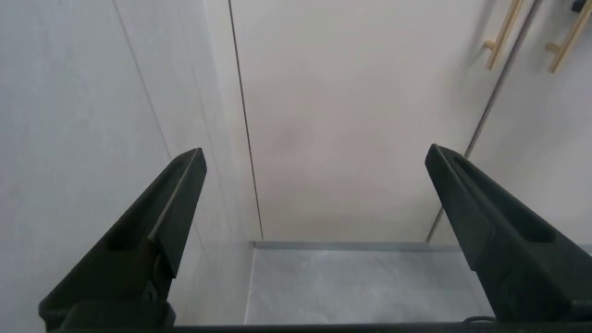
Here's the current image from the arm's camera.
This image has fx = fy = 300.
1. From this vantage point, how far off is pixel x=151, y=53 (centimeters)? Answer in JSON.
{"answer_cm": 28.0}
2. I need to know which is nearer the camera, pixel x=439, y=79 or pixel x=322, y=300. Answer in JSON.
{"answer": "pixel x=439, y=79"}
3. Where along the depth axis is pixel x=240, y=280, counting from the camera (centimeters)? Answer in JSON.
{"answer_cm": 65.2}
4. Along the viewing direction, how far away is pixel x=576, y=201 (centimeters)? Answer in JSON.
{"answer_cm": 64.3}
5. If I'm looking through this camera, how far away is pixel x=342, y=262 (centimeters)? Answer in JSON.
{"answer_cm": 79.3}
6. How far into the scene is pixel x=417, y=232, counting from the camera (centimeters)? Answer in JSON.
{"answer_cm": 72.1}
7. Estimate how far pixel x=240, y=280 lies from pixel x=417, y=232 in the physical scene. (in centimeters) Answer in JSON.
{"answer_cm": 42.4}
